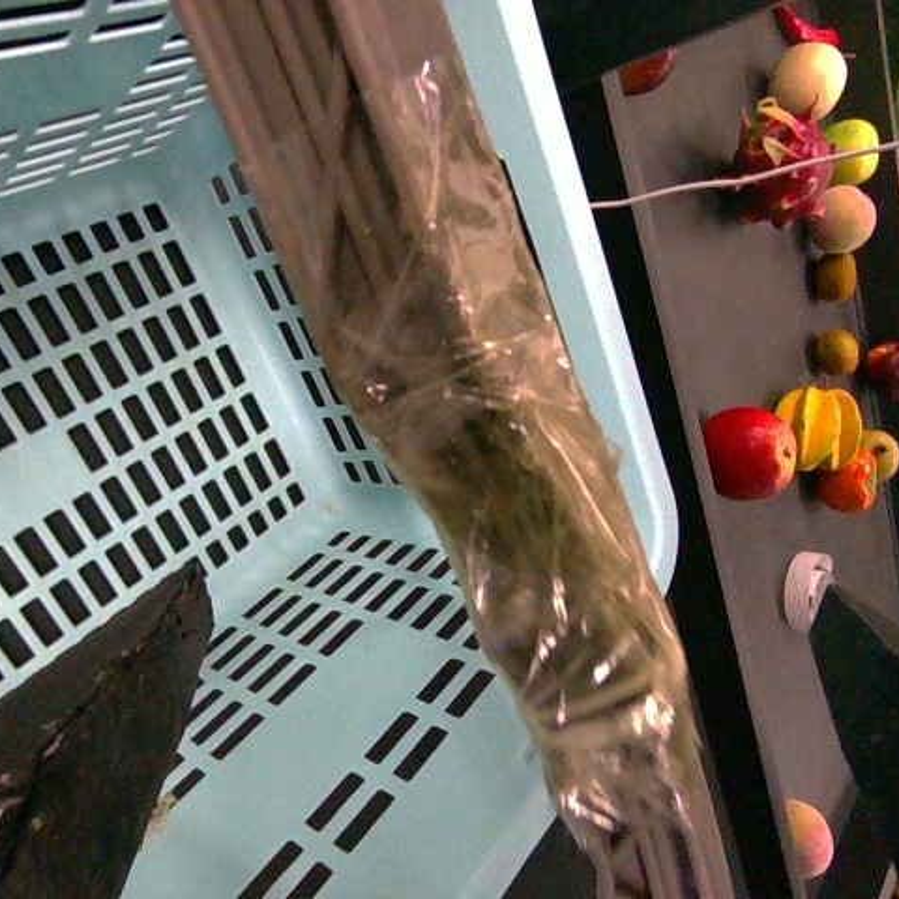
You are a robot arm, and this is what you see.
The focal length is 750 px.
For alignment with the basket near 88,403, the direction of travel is left.
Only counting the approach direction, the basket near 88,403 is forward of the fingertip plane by 23 centimeters.
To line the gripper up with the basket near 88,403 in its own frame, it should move 17 centimeters left and 8 centimeters down.
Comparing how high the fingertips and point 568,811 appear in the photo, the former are higher.
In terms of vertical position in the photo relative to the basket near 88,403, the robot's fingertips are further down.
